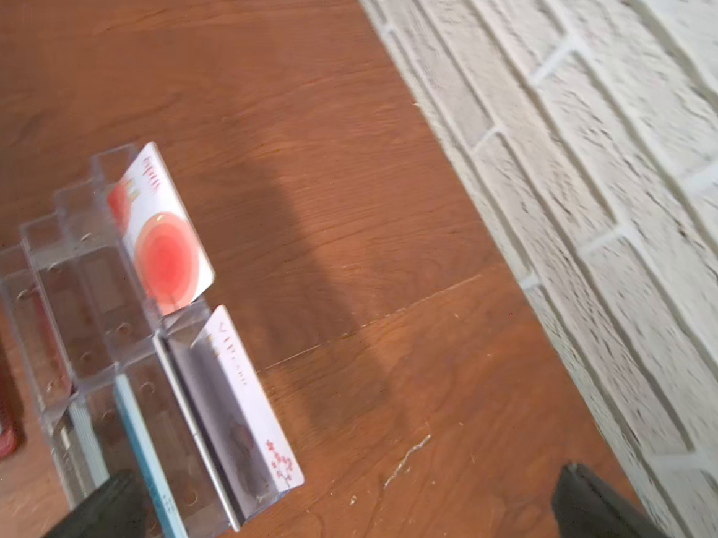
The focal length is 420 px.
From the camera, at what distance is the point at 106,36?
0.382 metres

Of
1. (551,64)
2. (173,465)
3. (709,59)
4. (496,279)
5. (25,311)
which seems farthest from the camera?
(496,279)

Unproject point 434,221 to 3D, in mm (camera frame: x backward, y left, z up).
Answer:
(-419, -75, 45)

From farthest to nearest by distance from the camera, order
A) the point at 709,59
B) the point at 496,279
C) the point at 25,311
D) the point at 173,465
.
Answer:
the point at 496,279
the point at 25,311
the point at 709,59
the point at 173,465

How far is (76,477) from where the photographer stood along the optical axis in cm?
25.8

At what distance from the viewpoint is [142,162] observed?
23.3 centimetres

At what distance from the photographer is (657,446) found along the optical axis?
1.178ft

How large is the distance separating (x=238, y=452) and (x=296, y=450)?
101 millimetres

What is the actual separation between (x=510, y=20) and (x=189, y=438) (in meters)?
0.390

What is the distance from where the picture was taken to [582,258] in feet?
1.210

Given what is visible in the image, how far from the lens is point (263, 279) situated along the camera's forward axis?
1.122ft

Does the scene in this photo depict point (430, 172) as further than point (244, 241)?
Yes

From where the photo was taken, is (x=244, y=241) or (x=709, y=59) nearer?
(x=709, y=59)

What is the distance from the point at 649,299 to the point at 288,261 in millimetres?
289

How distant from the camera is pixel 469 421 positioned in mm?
353

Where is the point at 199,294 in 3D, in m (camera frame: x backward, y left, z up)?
(-0.223, 0.086, -0.012)

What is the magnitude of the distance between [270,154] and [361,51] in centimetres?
18.7

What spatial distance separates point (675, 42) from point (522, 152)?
0.134 m

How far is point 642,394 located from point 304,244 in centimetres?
30.9

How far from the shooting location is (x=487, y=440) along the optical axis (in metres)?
0.352

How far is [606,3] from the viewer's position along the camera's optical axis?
29.8 centimetres

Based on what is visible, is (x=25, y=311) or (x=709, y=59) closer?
(x=709, y=59)

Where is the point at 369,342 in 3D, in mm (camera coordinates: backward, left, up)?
(-351, -8, -57)
